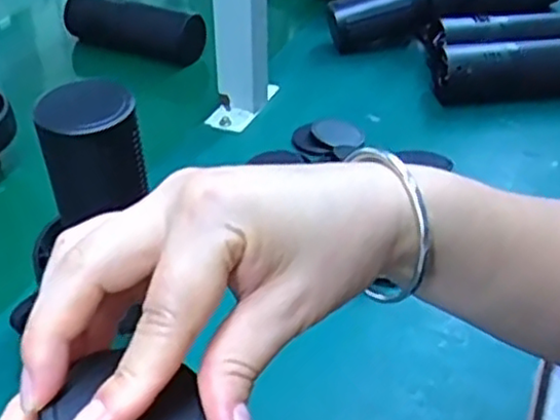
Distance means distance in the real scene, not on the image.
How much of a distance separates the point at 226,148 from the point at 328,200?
16.89 inches

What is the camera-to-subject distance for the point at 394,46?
33.78 inches

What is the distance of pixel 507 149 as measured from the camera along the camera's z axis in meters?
0.66

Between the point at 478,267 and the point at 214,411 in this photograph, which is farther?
the point at 478,267

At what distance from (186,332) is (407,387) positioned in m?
0.25

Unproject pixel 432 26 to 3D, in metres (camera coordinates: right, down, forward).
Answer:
(0.170, -0.206, 0.805)

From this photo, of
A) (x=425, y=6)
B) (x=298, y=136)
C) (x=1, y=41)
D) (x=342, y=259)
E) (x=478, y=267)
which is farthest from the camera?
(x=1, y=41)

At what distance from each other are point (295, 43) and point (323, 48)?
0.03 metres

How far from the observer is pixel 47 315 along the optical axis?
222 mm

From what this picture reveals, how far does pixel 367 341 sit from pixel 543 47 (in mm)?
401

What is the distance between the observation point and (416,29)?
2.720 feet

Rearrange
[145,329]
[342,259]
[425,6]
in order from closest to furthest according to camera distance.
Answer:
[145,329]
[342,259]
[425,6]

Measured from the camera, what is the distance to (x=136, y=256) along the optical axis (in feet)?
0.75

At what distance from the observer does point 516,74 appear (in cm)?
71.4

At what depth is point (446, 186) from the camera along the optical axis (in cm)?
28.4

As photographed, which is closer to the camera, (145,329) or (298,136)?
(145,329)

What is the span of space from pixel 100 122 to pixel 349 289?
0.637 ft

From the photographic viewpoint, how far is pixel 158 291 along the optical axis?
222 mm

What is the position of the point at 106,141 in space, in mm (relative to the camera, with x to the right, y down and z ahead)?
(-92, -37, 385)

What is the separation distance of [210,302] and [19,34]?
2336 millimetres

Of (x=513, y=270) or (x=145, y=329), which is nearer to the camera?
(x=145, y=329)

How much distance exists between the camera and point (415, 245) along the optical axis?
268 mm

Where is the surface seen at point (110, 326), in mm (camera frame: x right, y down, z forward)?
(-59, 40, 251)
